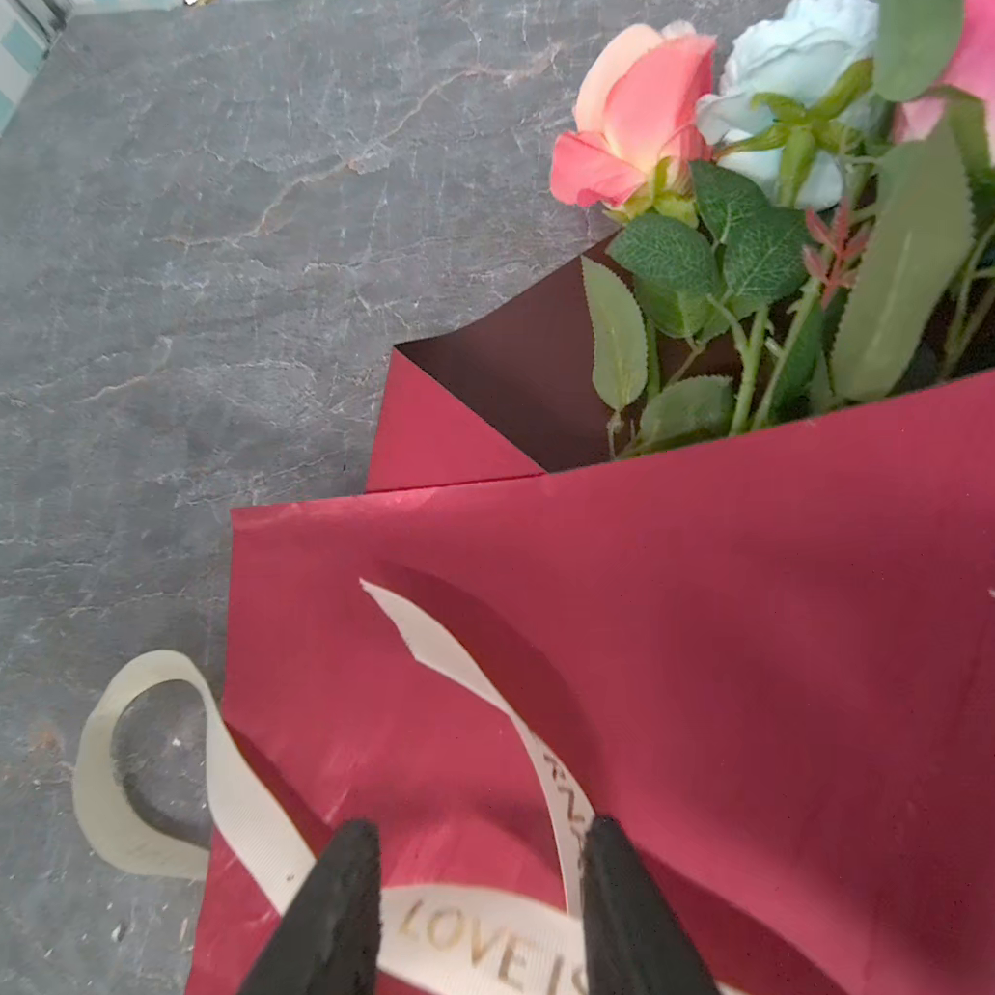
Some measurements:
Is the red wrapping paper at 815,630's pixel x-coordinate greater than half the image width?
yes

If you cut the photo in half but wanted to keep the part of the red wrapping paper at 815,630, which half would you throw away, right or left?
left

